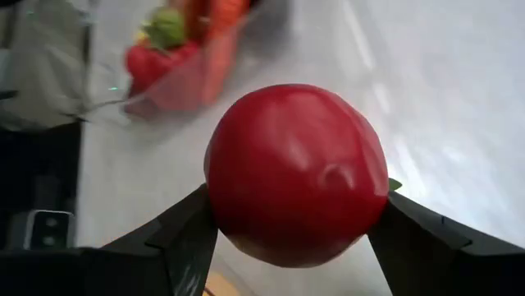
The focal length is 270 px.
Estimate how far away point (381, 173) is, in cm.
8.3
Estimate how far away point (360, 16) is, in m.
0.291
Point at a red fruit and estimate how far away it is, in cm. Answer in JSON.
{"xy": [296, 164], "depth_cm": 7.4}
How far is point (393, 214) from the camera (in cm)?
8.1
